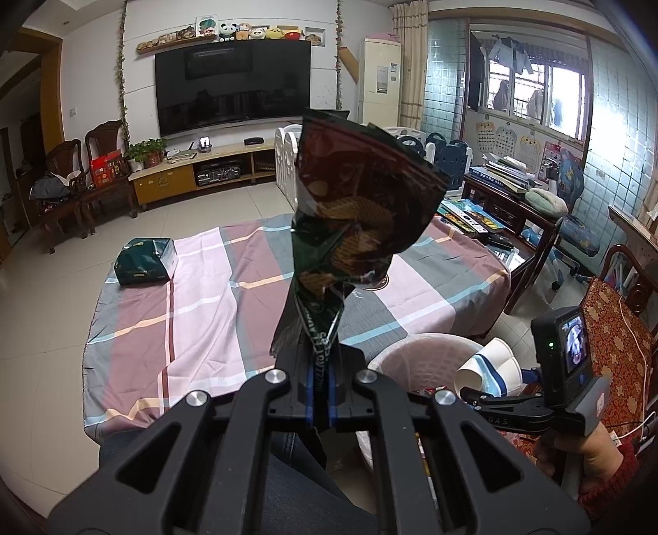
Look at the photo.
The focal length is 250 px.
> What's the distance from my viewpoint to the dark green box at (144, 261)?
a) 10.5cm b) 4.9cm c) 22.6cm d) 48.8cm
d)
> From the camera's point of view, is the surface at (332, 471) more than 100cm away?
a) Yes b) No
b)
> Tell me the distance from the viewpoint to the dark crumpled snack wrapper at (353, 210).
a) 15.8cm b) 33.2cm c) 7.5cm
c)
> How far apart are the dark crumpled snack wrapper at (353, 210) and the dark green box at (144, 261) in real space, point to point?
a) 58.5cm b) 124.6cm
a)
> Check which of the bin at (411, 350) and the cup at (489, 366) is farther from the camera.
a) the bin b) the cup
a)
